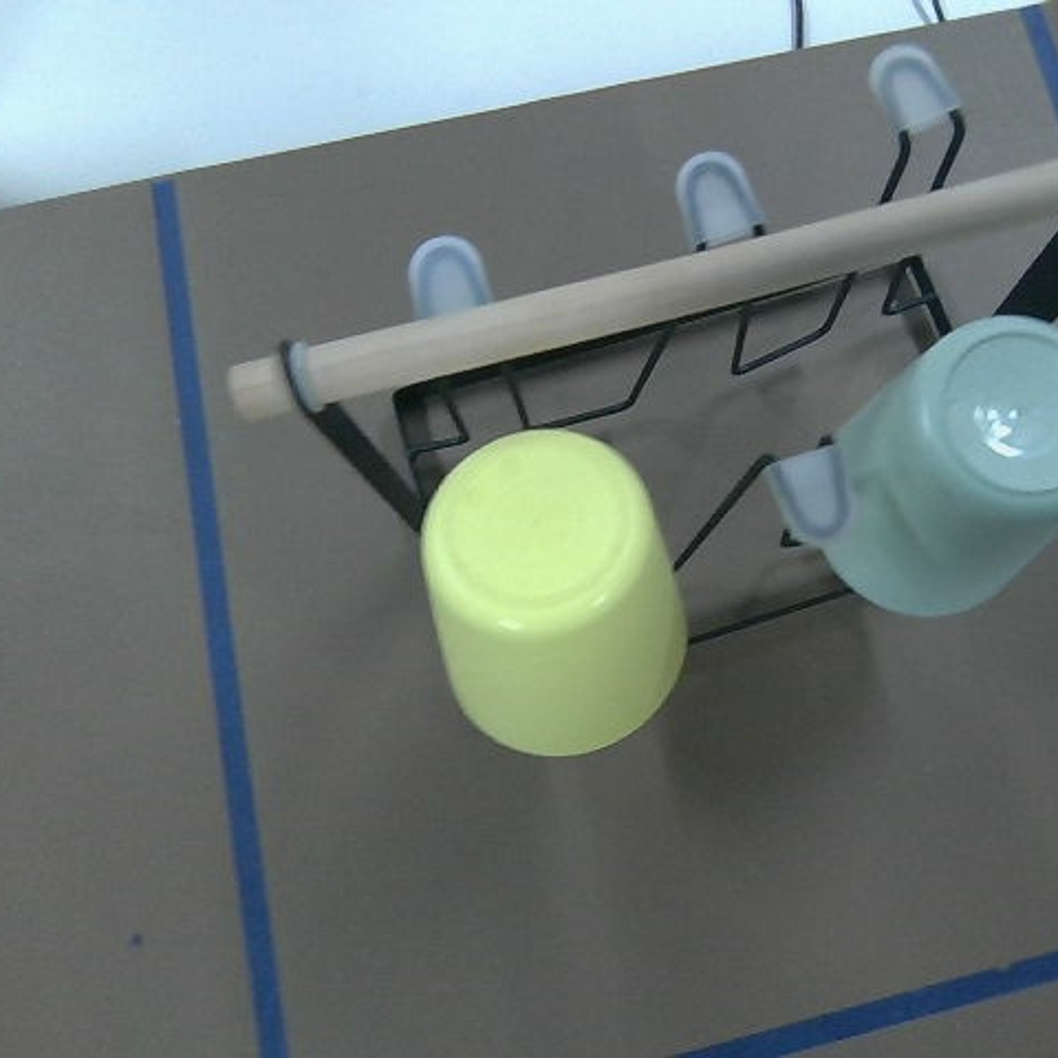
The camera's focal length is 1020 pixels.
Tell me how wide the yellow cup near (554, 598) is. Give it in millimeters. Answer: The yellow cup near (554, 598): about 63 mm.
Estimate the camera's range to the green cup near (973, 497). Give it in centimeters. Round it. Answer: About 26 cm.
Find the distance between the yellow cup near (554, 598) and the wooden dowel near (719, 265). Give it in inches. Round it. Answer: It comes to 4 in.
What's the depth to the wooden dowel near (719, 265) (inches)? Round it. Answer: About 10 in.
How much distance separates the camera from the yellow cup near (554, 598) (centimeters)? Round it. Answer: About 25 cm.
